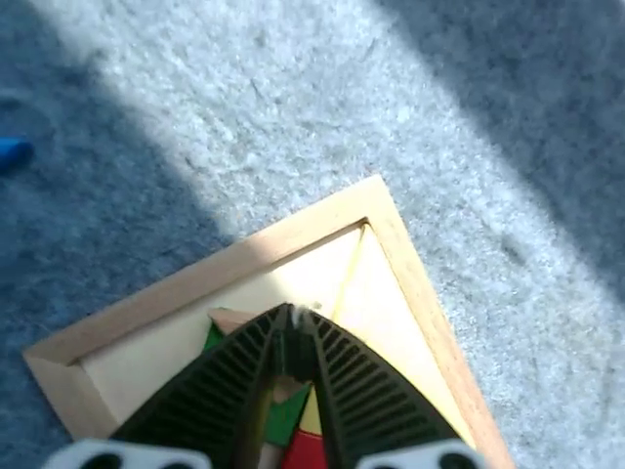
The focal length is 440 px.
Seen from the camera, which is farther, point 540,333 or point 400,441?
point 540,333

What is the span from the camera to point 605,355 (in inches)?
6.25

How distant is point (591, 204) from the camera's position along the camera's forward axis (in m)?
0.15

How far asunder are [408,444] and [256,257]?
7.4cm

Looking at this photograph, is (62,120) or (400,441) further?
(62,120)

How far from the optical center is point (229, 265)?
135 mm

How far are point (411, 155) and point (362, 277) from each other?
0.04m

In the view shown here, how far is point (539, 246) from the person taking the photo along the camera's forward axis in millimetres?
153

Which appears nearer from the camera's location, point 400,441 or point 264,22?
point 400,441

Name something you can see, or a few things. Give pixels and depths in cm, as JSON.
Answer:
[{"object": "square wooden tray", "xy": [294, 230], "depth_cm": 13.7}]

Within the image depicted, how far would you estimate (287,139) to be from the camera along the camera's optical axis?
0.462 feet

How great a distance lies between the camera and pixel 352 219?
138mm

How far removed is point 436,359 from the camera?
146mm

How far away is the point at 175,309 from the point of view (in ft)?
0.44

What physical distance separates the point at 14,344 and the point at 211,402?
0.299 ft

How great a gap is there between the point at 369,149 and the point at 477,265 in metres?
0.05

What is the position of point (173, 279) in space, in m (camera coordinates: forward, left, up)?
(0.134, 0.046, -0.014)

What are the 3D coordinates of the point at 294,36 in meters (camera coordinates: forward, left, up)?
(0.138, 0.009, 0.062)
